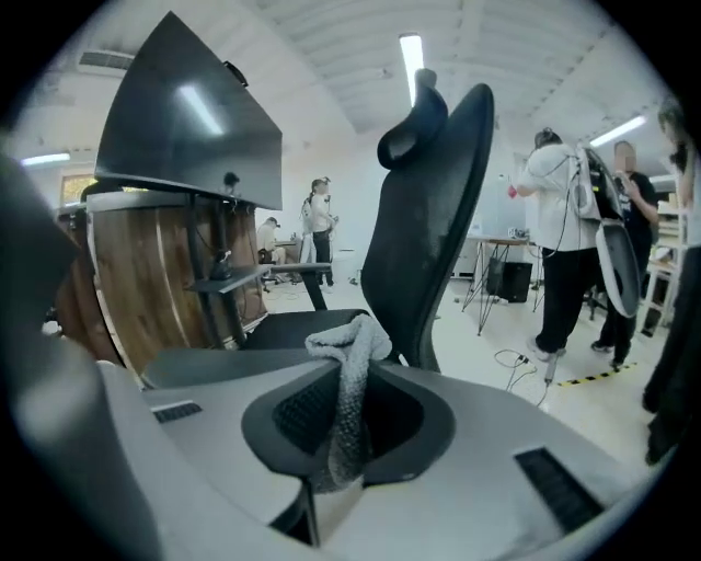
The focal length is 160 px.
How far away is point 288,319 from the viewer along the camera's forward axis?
24.63 inches

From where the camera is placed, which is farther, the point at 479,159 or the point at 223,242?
the point at 223,242

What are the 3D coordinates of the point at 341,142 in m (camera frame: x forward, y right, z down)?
(2.586, -0.188, -2.528)

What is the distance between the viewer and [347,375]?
0.091 meters

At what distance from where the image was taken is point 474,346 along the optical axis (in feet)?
3.184

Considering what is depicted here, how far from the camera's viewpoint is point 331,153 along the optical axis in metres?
2.683

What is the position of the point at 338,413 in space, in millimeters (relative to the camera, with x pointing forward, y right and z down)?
(83, -7, 82)

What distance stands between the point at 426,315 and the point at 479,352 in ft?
3.744

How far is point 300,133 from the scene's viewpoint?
265.6 centimetres

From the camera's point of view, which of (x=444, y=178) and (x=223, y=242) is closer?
(x=444, y=178)

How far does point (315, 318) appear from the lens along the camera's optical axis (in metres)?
0.627

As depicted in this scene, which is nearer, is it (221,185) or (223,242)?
(221,185)

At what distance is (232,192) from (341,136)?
2942mm

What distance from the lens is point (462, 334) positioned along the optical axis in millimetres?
1122

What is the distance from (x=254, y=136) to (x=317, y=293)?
41.96 inches

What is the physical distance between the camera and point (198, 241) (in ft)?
2.133

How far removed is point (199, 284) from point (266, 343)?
43.3 cm

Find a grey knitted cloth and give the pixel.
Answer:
(353, 348)
